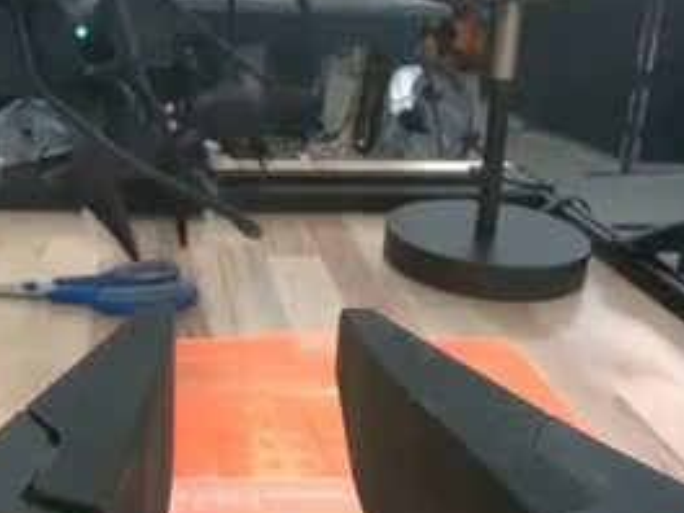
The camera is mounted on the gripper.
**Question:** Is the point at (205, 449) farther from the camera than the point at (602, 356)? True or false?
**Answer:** False

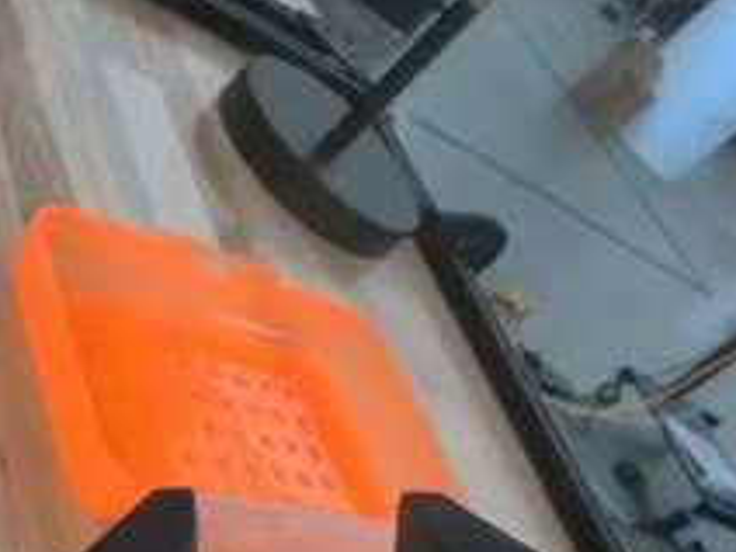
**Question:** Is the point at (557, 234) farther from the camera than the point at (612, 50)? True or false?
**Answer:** False

